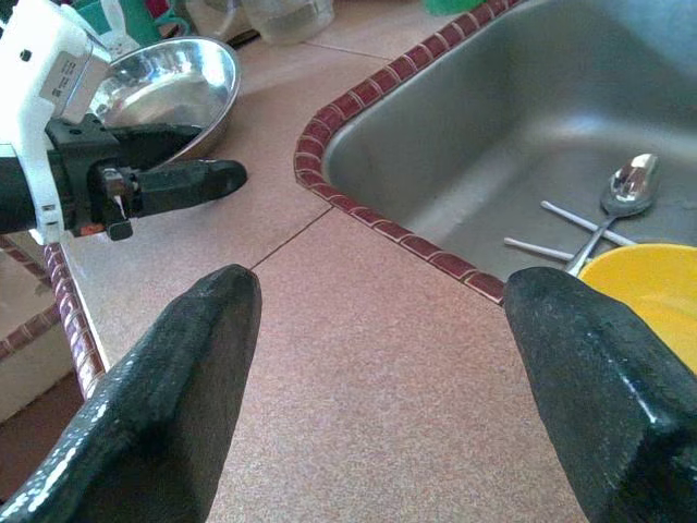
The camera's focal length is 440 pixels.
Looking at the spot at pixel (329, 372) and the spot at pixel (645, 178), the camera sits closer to the spot at pixel (329, 372).
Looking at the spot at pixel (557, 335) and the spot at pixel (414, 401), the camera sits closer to the spot at pixel (557, 335).
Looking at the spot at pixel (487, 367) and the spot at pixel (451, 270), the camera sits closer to the spot at pixel (487, 367).
